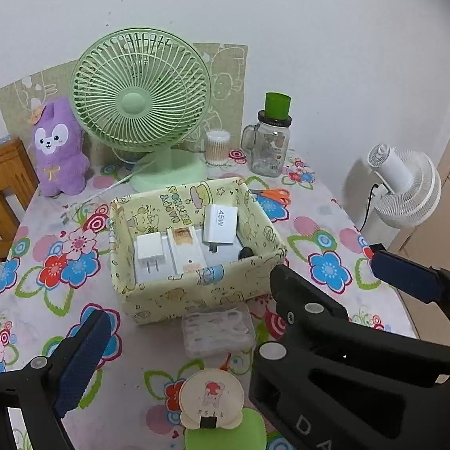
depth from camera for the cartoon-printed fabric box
Approx. 0.36 metres

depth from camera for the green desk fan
Approx. 0.27 metres

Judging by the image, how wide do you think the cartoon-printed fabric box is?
Approx. 0.20 metres

